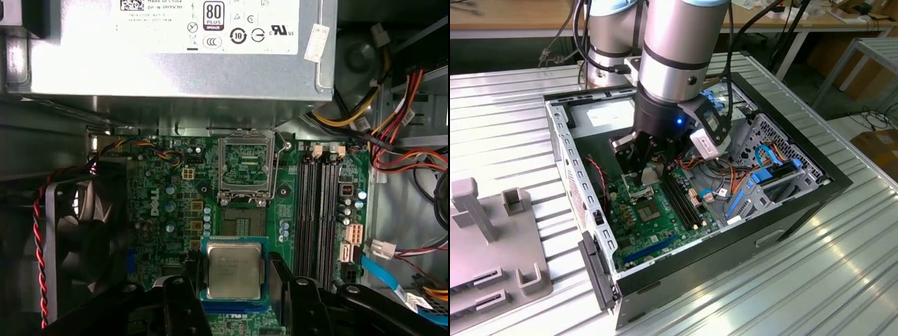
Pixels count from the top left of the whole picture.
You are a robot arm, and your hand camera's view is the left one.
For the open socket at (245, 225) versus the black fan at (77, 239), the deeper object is the open socket.
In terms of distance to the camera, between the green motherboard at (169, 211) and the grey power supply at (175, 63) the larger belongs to the green motherboard.
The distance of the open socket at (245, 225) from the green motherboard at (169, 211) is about 0.073 metres.
